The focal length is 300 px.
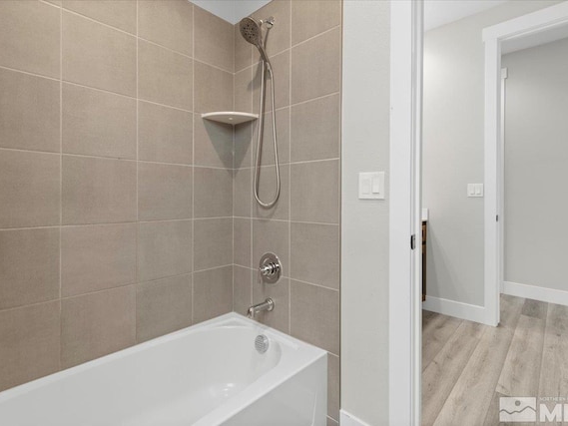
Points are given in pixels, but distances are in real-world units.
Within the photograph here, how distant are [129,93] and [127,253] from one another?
2.47 feet

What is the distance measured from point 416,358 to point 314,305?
48 cm

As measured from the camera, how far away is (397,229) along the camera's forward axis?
1189 mm

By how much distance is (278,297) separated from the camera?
1633 mm

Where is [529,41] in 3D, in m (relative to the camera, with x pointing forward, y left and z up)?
(2.90, -2.36, 1.65)

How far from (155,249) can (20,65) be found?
0.90 m

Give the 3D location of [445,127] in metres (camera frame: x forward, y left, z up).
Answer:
(2.78, -1.49, 0.79)

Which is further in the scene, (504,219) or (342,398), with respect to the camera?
(504,219)

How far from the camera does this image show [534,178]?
305 cm

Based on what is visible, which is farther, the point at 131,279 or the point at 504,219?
the point at 504,219

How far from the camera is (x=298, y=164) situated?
1.51 m

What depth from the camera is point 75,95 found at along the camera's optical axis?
4.09 ft

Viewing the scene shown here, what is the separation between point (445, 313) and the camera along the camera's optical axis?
110 inches

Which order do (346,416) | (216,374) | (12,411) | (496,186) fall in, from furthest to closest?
(496,186) > (216,374) > (346,416) > (12,411)

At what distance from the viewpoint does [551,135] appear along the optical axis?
2.92m

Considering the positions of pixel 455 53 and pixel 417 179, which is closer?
pixel 417 179

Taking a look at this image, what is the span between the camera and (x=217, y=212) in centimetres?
178

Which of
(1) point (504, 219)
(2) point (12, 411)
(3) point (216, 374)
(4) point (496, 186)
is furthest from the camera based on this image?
(1) point (504, 219)

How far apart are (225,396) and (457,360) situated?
4.97 feet

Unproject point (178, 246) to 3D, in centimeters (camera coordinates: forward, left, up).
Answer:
(160, 57, -18)

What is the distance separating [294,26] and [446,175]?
6.62 ft

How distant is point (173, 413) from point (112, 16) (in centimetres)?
184

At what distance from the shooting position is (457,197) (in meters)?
2.71
